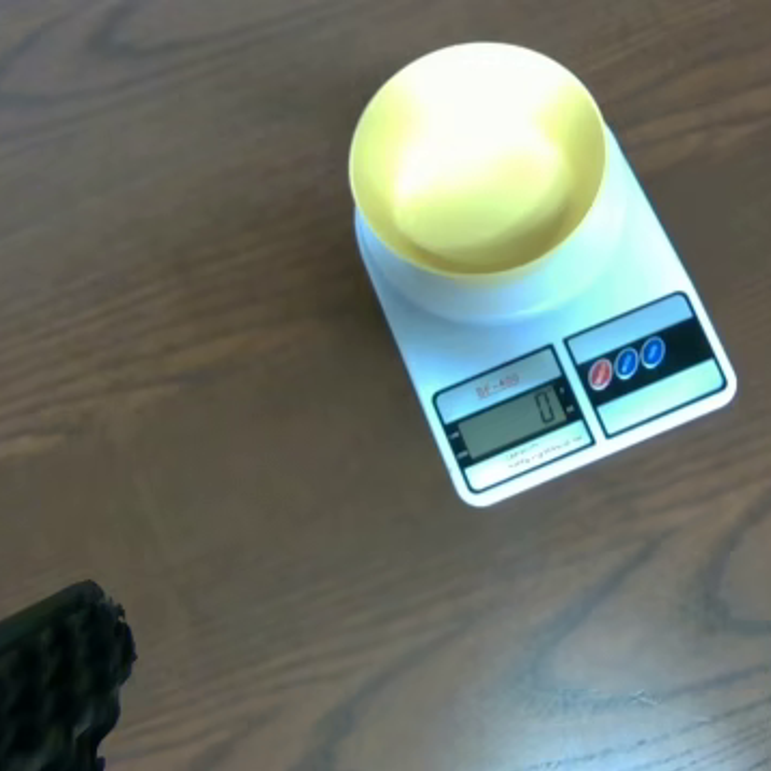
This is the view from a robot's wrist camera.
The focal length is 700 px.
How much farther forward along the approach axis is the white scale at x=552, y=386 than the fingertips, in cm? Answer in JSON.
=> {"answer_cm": 24.9}
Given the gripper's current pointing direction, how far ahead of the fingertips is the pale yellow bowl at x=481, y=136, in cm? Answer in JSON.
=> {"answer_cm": 31.4}
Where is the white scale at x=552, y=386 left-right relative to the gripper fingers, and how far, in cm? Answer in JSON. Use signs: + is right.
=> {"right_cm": 4.7}
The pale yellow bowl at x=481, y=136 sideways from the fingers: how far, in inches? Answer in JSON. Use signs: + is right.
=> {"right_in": 0.4}
